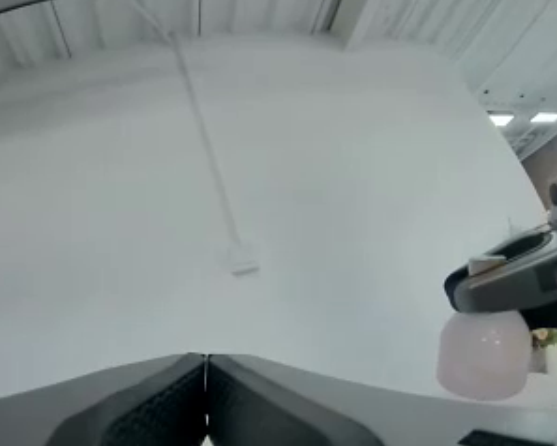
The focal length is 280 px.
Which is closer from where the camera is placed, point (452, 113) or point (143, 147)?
point (143, 147)

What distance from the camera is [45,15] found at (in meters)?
0.838

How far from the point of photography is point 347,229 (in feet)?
3.568

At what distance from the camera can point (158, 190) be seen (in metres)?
0.942

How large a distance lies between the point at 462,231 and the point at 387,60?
1.151 meters

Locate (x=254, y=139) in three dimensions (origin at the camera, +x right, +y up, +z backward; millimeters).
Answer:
(-93, 344, -1138)

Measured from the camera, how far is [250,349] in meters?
0.827

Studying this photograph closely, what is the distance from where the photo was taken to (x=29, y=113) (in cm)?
90.7

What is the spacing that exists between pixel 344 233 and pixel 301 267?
223 mm

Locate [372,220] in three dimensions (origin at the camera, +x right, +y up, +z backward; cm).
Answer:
(37.0, 1.0, -113.6)

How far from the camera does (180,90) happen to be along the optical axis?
1152 millimetres

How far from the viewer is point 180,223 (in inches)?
36.10

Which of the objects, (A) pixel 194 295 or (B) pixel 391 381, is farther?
(B) pixel 391 381

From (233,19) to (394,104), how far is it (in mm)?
995

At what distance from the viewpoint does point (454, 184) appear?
4.504 feet

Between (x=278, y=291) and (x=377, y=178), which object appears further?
(x=377, y=178)

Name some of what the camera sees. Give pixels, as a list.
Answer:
- pale bottle [484,355]

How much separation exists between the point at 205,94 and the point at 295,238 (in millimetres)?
761
